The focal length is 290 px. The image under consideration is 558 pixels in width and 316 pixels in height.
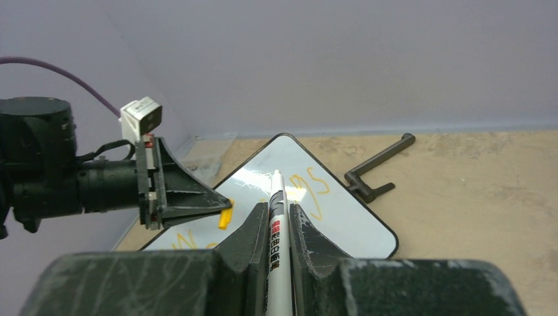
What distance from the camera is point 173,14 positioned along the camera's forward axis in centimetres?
72.5

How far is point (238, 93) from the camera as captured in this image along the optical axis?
2.774ft

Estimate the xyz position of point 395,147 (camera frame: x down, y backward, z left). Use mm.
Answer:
(-35, -667, -259)

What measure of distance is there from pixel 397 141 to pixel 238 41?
0.462m

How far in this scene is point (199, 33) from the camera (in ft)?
2.430

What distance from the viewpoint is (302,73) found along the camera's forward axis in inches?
28.47

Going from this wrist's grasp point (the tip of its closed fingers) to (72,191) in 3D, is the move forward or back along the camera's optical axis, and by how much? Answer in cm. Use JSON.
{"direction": "forward", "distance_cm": 13.4}

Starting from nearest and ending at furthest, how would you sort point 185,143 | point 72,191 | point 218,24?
point 72,191, point 218,24, point 185,143

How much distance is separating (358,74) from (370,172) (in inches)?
9.17

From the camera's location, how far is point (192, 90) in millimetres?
902

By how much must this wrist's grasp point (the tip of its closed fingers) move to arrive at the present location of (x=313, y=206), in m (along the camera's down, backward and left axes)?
(0.052, -0.358, -0.053)

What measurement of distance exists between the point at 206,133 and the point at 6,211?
79.2 cm

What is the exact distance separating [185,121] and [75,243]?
1.640 feet

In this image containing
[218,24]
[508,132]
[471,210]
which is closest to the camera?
[471,210]

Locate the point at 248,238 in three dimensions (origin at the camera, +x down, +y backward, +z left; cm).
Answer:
(2.4, -9.1, 1.1)

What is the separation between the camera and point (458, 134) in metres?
0.655

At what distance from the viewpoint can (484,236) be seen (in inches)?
18.96

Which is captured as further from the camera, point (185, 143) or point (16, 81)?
point (185, 143)

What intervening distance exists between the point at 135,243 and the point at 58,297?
84.4 centimetres

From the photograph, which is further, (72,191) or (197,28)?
(197,28)

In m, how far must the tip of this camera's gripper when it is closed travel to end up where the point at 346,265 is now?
0.117

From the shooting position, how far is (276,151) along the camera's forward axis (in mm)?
543

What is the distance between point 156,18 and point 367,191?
69.2cm

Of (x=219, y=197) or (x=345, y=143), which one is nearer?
(x=219, y=197)

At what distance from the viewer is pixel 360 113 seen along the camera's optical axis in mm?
752

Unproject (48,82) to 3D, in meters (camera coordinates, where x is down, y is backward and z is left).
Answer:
(-0.193, -0.687, 0.575)

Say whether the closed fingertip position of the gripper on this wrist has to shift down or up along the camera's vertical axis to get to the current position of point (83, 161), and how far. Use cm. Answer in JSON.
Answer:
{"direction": "up", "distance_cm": 2.7}
